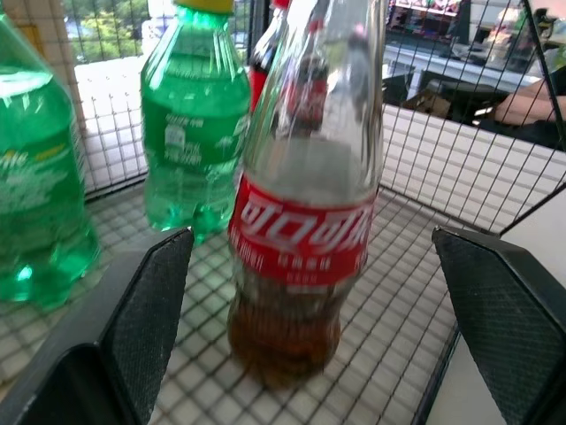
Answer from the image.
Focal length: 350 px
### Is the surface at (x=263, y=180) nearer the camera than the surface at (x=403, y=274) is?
yes

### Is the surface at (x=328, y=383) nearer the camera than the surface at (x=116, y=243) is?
yes

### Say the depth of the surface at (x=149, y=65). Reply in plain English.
I'd estimate 184mm.

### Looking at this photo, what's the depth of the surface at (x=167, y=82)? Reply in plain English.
Looks like 178mm.

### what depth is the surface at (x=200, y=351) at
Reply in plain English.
About 181mm.

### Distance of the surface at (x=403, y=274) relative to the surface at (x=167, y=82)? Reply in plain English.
Just about 193mm.

